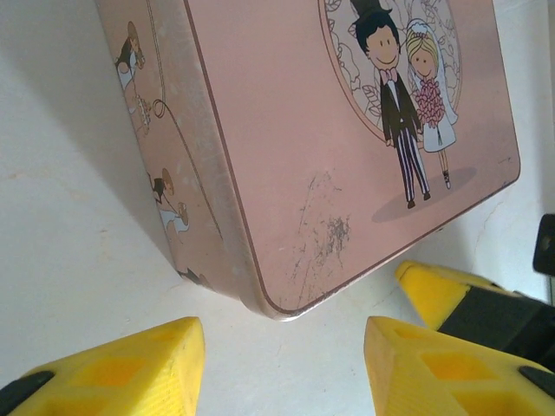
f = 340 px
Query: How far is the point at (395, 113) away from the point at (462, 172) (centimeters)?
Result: They're about 6.6 cm apart.
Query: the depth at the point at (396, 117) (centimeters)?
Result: Approximately 16.3 cm.
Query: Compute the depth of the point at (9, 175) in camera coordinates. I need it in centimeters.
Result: 14.3 cm from the camera.
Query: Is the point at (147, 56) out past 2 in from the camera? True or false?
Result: True
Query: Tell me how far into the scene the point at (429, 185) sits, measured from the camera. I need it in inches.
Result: I'd estimate 7.0 in.
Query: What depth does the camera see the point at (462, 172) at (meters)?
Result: Maybe 0.197 m.
